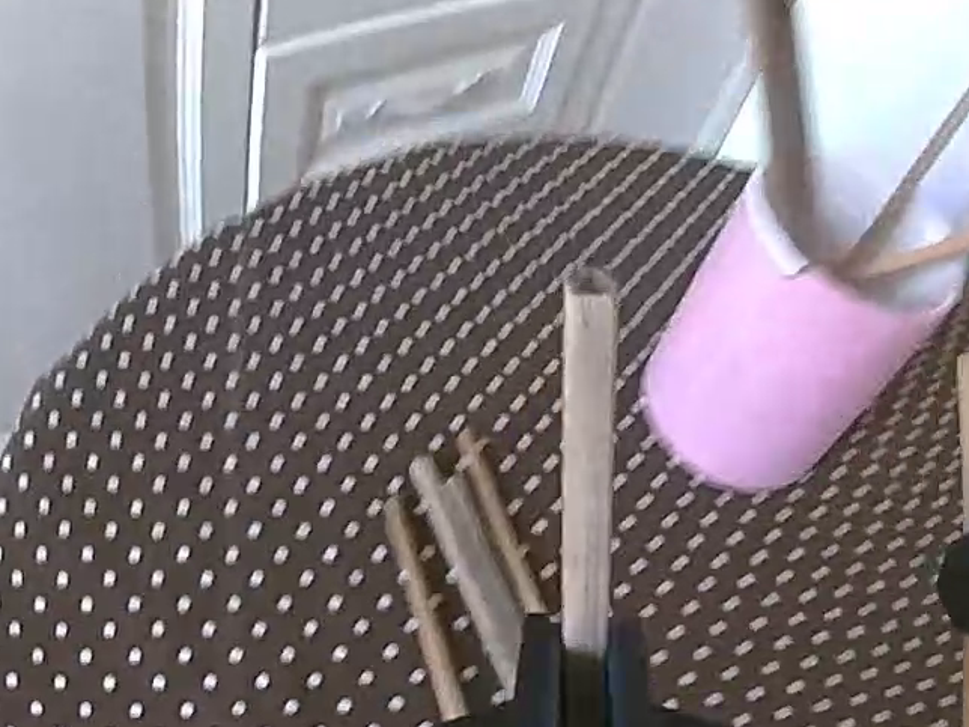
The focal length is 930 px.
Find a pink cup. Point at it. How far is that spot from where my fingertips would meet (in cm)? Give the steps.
Where the fingertips would meet: pixel (582, 660), depth ≈ 13.1 cm
Pink cup: pixel (766, 365), depth ≈ 30.3 cm
Ahead = object depth - fingertip depth = 30.3 - 13.1 = 17.2 cm
Right of the fingertips ≈ 6.1 cm
Down from the fingertips ≈ -5.2 cm
Straight-line distance = sqrt(ahead^2 + right^2 + down^2) = sqrt(17.2^2 + 6.1^2 + (-5.2)^2) = 19.0 cm
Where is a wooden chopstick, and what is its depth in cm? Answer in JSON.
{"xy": [882, 222], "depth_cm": 31.1}
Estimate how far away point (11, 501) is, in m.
0.264
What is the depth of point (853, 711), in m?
0.311
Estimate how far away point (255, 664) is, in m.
0.263
